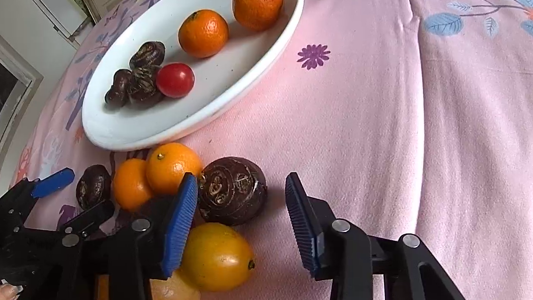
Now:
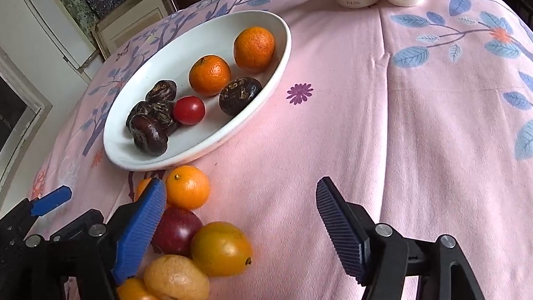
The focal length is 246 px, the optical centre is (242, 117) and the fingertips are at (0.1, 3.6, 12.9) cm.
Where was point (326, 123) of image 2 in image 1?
[348, 94]
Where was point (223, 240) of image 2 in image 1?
[215, 246]
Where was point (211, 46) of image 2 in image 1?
[207, 1]
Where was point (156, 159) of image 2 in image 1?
[138, 136]
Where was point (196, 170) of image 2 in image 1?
[186, 149]
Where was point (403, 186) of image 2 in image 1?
[444, 182]
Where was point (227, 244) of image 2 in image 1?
[220, 251]
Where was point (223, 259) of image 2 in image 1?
[217, 268]
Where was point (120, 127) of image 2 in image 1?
[99, 98]
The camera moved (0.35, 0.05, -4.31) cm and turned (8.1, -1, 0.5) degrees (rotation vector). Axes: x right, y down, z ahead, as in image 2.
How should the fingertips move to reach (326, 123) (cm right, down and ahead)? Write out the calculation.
Same point in image 1: (348, 94)
Lens distortion: too large to triangulate
Depth ≈ 18.8 cm
Right of the camera ≈ 6.7 cm
Down from the camera ≈ 0.5 cm
From the fingertips = (right, down, depth) − fingertips = (6.7, 0.5, 18.8) − (0.1, 3.6, 12.9) = (6.6, -3.1, 5.9) cm
Would closing now pinch that exact spot? no
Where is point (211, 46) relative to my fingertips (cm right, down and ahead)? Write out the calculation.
Same point in image 1: (207, 1)
Lens distortion: too large to triangulate
Depth ≈ 35.0 cm
Right of the camera ≈ -4.4 cm
Down from the camera ≈ -10.4 cm
From the fingertips = (right, down, depth) − fingertips = (-4.4, -10.4, 35.0) − (0.1, 3.6, 12.9) = (-4.5, -14.0, 22.1) cm
Would closing now pinch that exact spot? no
